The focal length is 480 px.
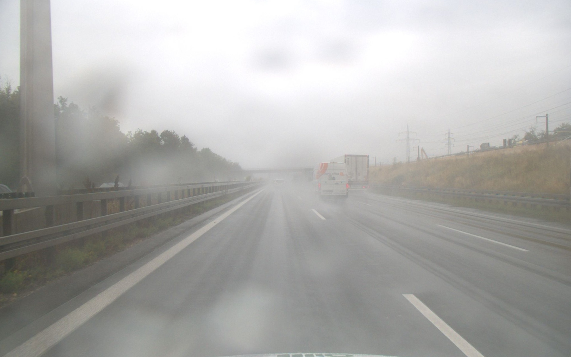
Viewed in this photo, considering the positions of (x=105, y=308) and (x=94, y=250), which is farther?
(x=94, y=250)

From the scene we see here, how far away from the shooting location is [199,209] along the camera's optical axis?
21231mm

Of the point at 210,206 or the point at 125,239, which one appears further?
the point at 210,206

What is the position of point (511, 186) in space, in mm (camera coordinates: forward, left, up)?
(33602, -15465, -728)

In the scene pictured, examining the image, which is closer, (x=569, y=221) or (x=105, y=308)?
(x=105, y=308)

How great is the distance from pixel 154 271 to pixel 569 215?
18749 mm

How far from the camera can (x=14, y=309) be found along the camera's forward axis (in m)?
6.02

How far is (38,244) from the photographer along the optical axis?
7.46 m

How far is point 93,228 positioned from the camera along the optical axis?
9721 mm

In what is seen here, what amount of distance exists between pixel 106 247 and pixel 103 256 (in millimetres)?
474

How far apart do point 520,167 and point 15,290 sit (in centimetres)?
3696

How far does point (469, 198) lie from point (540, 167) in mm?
6894

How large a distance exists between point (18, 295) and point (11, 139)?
55.8 meters

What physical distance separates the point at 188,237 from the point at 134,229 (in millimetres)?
1488

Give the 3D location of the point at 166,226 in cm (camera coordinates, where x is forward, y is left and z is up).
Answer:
(1453, 375, -146)

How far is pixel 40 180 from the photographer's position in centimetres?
1115

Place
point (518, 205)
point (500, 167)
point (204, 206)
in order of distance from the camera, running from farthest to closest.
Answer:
1. point (500, 167)
2. point (518, 205)
3. point (204, 206)

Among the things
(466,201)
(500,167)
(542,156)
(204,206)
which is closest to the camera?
(204,206)

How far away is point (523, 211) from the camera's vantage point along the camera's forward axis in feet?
79.2

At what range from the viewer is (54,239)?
790cm

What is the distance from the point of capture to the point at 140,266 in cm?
792

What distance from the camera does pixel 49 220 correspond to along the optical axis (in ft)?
33.6

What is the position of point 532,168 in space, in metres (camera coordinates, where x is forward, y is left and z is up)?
(34.90, -17.60, 0.46)
